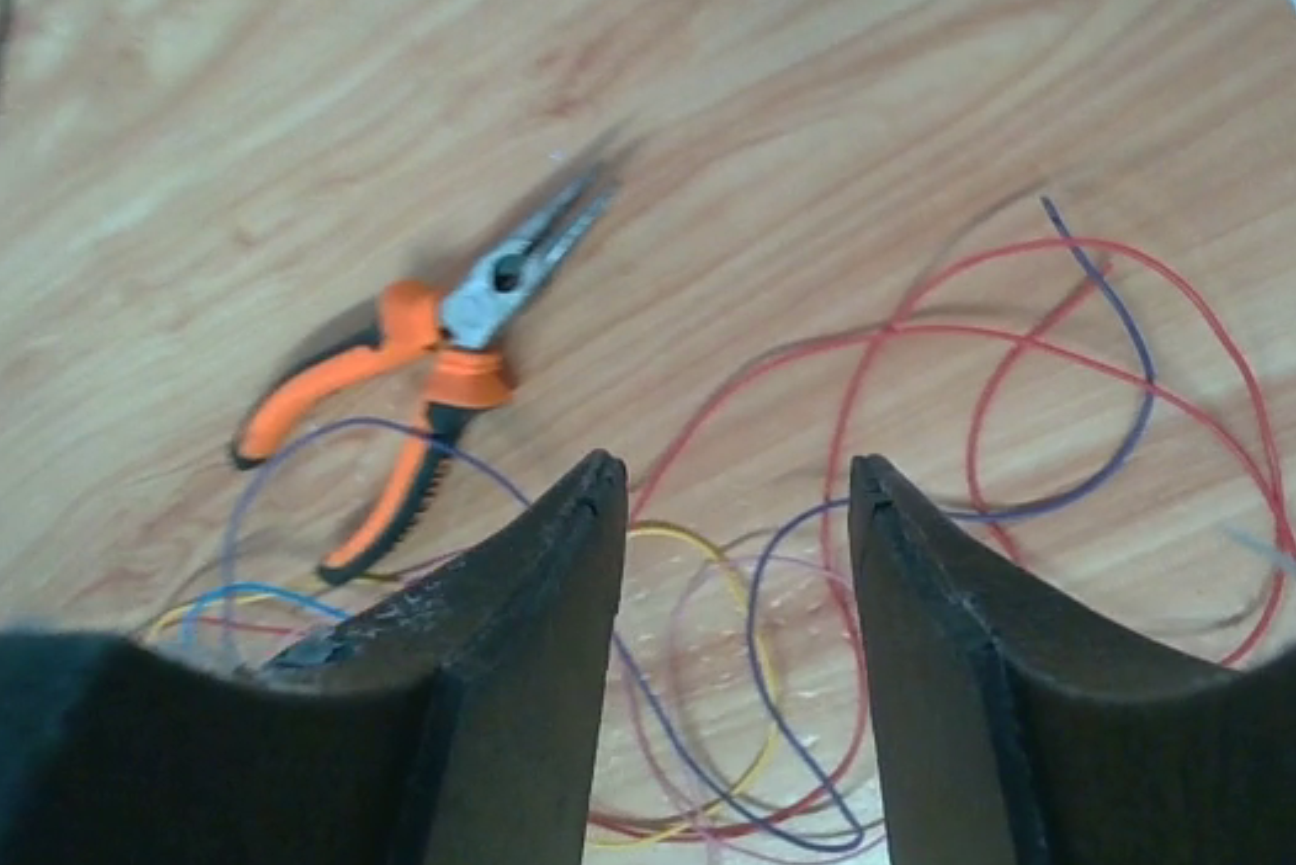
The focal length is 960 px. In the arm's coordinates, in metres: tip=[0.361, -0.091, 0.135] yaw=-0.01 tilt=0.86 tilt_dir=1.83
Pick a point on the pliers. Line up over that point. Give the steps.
Pliers: pixel (457, 324)
Spot straight below the gripper: (848, 400)
Error right in the picture ≈ -0.111 m
Error up in the picture ≈ 0.021 m
Picture right, in the arm's axes = (cos(yaw), sin(yaw)) = (cos(-0.01), sin(-0.01)) = (1.000, -0.010)
Picture up, in the arm's axes = (-sin(yaw), cos(yaw)) = (0.010, 1.000)
Move = error right × picture right + error up × picture up = -0.111 × (1.000, -0.010) + 0.021 × (0.010, 1.000) = (-0.111, 0.022) m
Goal = tip + move = (0.361, -0.091) + (-0.111, 0.022) = (0.250, -0.069) m
Length of the move = √((-0.111)² + 0.022²) = 0.113 m
Lined up before moving (within 0.02 m)? 0.113 ≥ 0.02, so no
